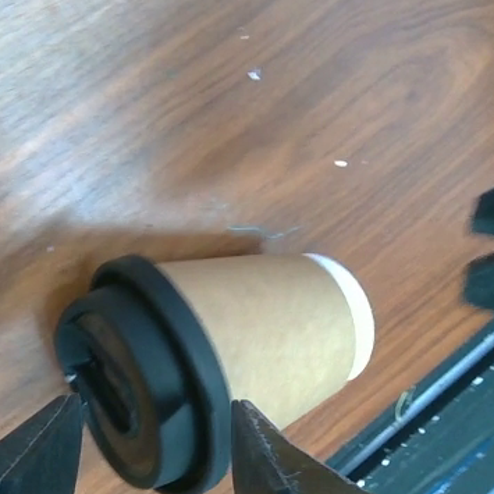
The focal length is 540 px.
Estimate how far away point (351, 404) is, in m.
0.325
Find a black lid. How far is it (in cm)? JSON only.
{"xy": [137, 354], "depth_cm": 16.4}
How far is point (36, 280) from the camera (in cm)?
21.3
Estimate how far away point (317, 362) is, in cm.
19.8
